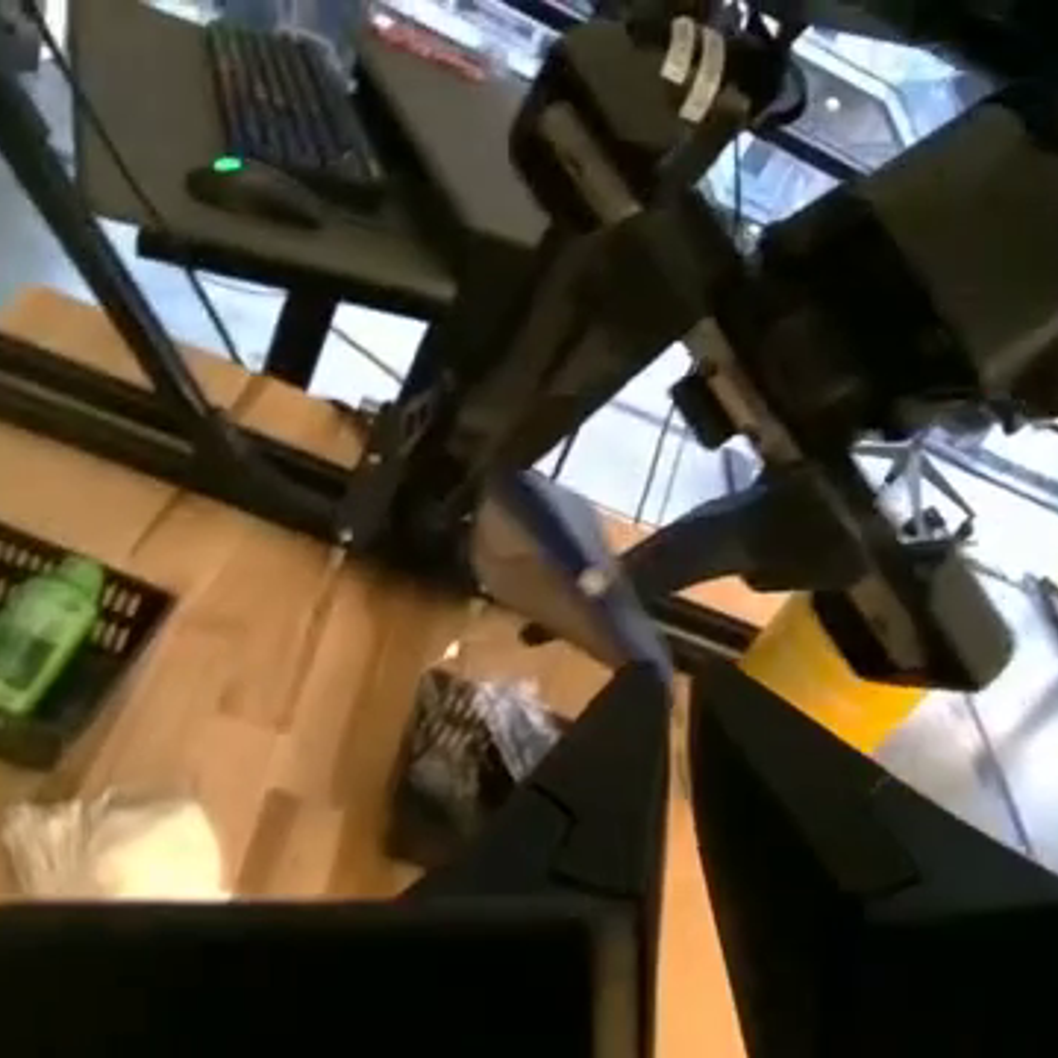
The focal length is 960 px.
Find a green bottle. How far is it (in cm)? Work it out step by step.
Position in the image: (39, 627)
Endpoints: (5, 612), (69, 659)
Span in the image = √((69 - 5)² + (659 - 612)²) = 79 px
Actual span ≈ 3.8 cm
Distance = focal length · actual span / span in the image = 960 · 3.8 / 79 = 46.2 cm
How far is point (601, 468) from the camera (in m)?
2.827
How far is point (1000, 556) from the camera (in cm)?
366.5
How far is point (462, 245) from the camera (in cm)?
96.0
